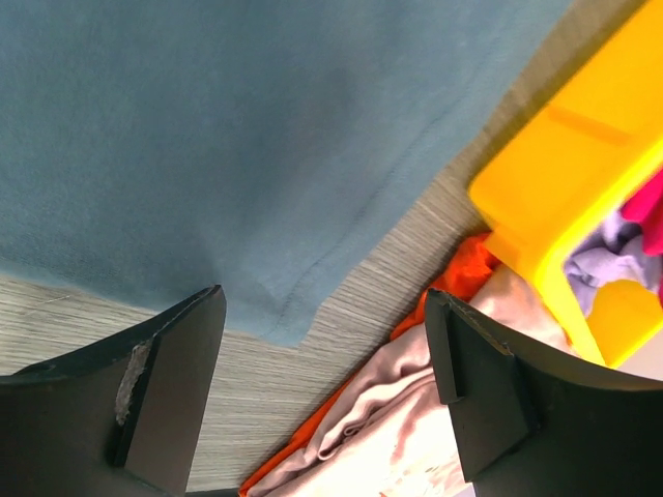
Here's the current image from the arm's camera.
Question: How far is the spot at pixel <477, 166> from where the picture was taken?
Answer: 19.8 centimeters.

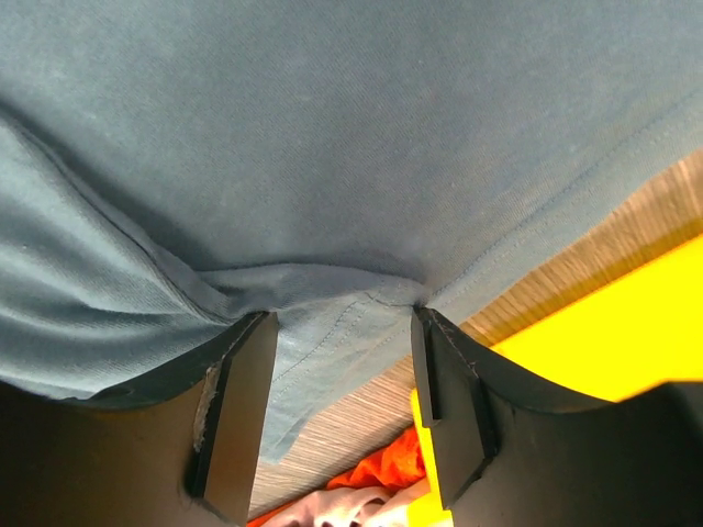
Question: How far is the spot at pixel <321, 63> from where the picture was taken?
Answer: 9.7 centimeters.

